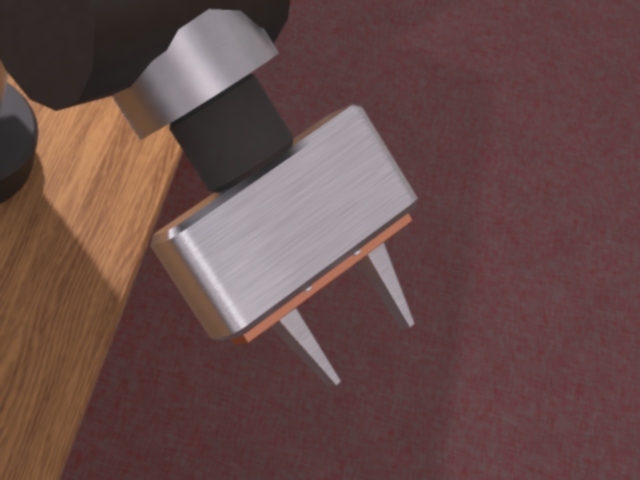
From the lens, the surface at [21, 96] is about 115.0 cm away.
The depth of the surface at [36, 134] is 112.9 cm.
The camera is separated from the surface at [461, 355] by 213.2 cm.
